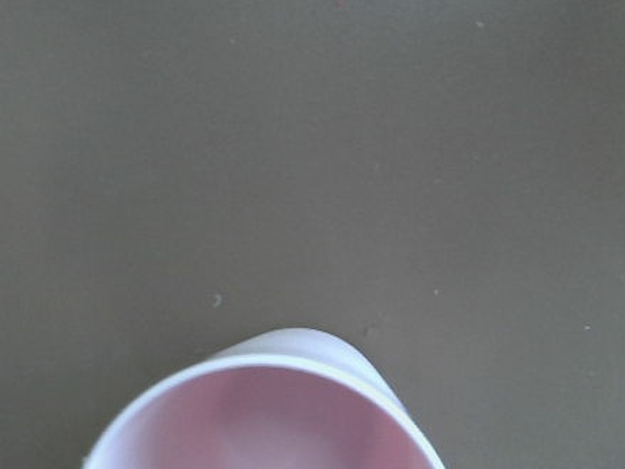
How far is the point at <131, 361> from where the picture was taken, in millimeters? 214 mm
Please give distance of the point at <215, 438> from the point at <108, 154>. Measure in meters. 0.094 m
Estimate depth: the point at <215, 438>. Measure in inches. 8.1 in
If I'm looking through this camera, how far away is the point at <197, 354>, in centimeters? 21.2 cm
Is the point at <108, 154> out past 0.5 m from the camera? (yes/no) no
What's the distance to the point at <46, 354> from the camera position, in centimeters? 21.5 cm
